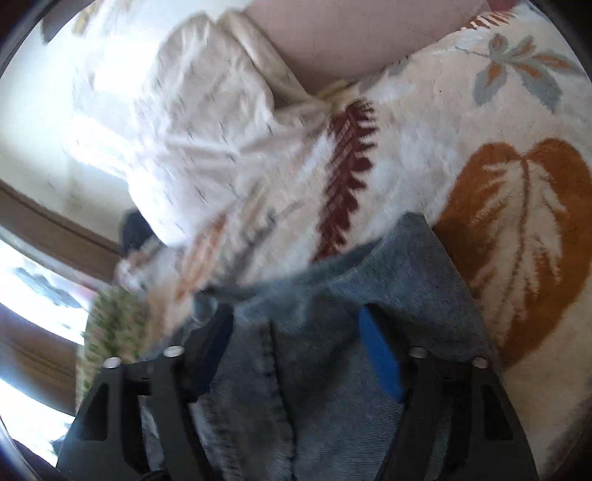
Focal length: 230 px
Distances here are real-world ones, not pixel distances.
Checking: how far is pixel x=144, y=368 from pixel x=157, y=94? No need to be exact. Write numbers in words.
three hundred ninety-three millimetres
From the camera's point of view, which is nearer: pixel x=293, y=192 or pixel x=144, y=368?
pixel x=144, y=368
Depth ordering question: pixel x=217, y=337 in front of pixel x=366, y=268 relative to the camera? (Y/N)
Y
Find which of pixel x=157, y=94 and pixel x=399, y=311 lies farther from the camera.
pixel x=157, y=94
